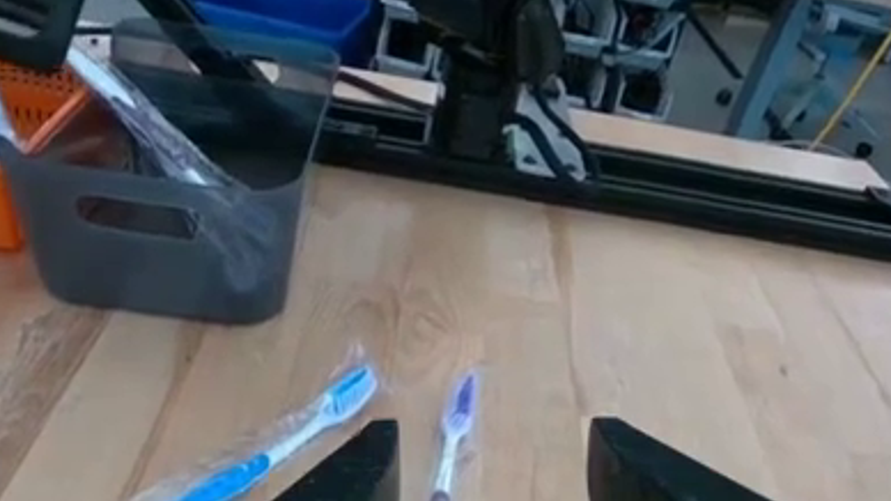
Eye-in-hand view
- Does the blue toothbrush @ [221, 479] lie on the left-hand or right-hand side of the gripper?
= left
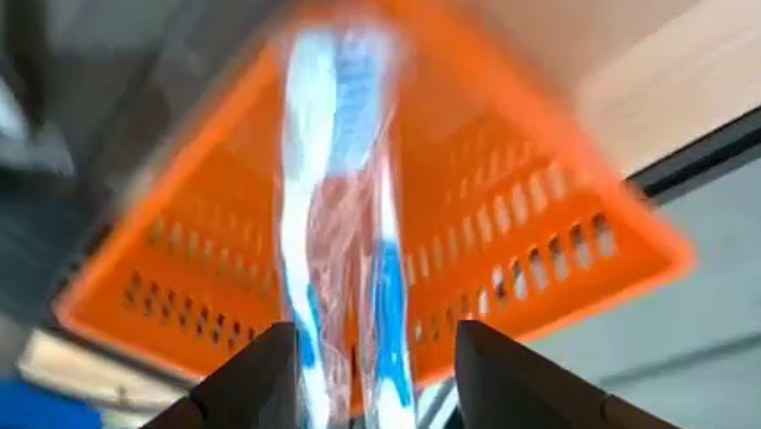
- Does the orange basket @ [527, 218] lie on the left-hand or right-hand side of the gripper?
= right
